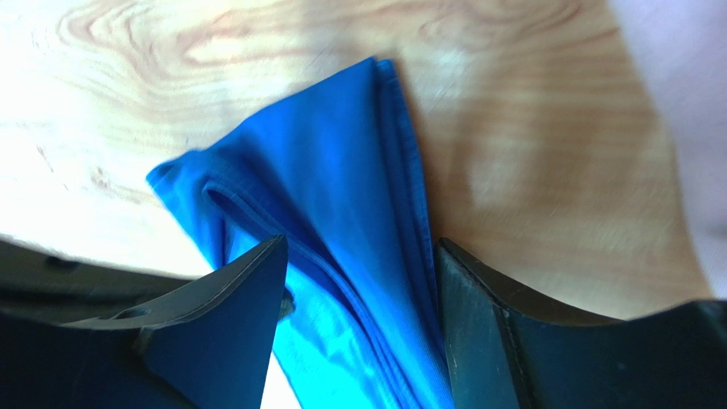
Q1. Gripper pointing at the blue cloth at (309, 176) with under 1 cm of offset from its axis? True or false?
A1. False.

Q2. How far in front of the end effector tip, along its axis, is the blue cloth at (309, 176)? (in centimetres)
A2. 2.8 cm.

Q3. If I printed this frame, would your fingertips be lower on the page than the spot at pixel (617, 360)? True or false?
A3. False.

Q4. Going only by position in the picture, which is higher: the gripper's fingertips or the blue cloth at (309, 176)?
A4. The blue cloth at (309, 176).

